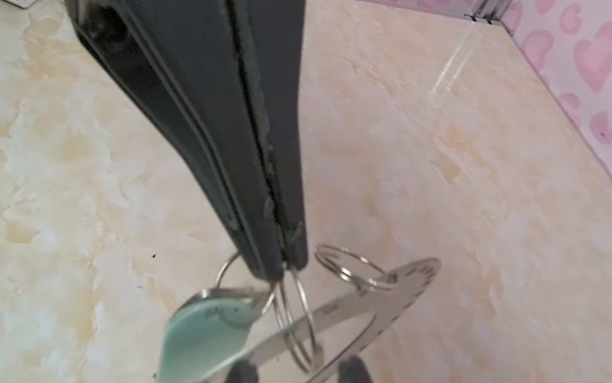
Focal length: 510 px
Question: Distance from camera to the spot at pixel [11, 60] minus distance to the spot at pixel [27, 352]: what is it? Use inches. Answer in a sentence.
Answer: The spot at pixel [11, 60] is 4.2 in farther back.

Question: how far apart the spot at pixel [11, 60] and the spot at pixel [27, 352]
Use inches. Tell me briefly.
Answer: Best guess: 9.1 in.

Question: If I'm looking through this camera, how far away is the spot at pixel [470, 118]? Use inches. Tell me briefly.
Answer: Roughly 22.8 in from the viewpoint.

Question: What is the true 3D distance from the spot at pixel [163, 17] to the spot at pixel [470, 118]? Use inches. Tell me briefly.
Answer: Roughly 21.3 in in a straight line.

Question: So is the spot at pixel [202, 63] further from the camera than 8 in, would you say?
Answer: No

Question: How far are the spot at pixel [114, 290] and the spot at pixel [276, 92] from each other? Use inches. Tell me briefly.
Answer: 11.0 in

